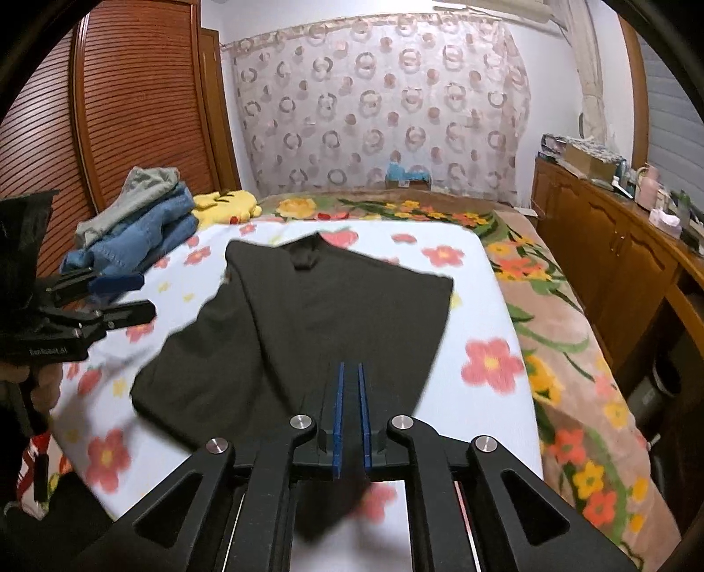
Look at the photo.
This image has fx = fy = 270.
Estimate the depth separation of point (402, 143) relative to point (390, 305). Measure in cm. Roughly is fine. Approximately 145 centimetres.
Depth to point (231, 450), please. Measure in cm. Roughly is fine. I'd estimate 6 centimetres.
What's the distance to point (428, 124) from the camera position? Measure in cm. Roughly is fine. I'd say 156 centimetres.
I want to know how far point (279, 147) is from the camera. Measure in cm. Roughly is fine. It's 187 centimetres away.
